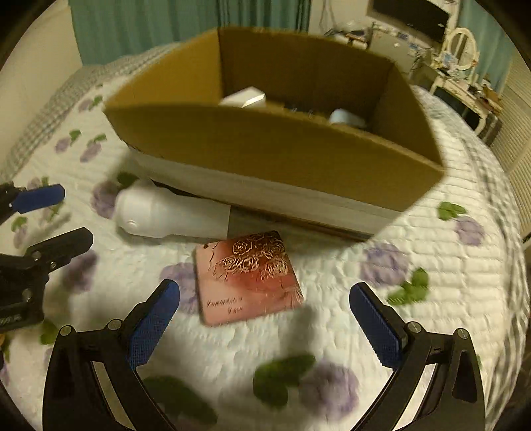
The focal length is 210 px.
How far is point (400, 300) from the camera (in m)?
0.127
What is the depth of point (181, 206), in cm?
14.5
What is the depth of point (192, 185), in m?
0.145
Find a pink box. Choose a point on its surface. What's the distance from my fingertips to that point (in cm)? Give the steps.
Where the fingertips would meet: pixel (267, 279), depth ≈ 12.9 cm
Pink box: pixel (247, 277), depth ≈ 13.9 cm
Forward = object depth - fingertip depth = 13.9 - 12.9 = 1.0 cm
Right of the fingertips ≈ -1.3 cm
Down from the fingertips ≈ 0.2 cm
Distance = √(forward² + right² + down²) = √(1.0² + (-1.3)² + 0.2²) = 1.7 cm
